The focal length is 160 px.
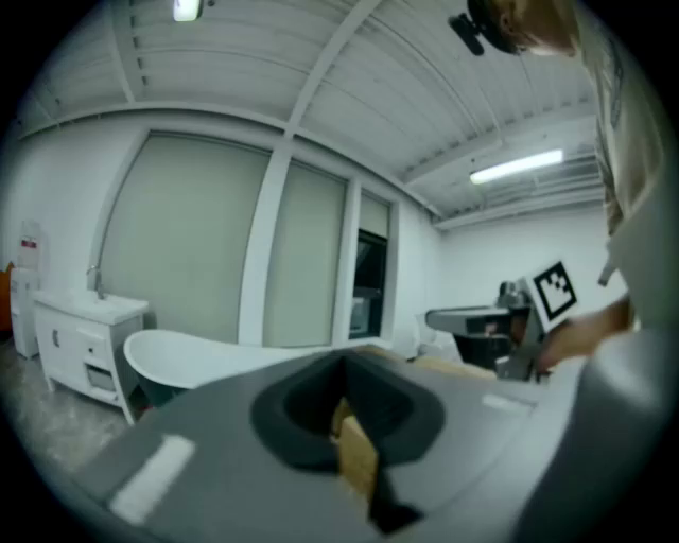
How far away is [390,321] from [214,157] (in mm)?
2859

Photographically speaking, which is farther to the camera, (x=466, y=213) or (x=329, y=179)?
(x=466, y=213)

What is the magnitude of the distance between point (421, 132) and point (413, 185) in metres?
0.904

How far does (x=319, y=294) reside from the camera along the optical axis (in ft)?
5.664

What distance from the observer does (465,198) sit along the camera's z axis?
2329 millimetres

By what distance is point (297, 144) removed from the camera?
143.6 cm

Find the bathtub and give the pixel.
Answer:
(191, 356)

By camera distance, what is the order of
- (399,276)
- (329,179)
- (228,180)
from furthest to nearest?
(399,276), (329,179), (228,180)

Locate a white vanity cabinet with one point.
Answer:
(80, 329)

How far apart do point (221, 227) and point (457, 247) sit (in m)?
3.766

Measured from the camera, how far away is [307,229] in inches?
65.89

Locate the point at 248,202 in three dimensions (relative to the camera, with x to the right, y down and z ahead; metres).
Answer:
(-0.895, -0.671, 1.356)

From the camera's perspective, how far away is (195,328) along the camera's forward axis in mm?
1065

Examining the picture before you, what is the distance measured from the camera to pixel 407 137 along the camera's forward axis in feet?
4.730

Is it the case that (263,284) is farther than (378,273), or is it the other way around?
(378,273)

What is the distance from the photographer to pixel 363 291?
7.135 ft

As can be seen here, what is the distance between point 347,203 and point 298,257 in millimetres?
913

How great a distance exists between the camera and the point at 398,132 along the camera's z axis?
1.391 m

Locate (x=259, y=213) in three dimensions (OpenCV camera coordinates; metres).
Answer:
(-0.721, -0.507, 1.280)
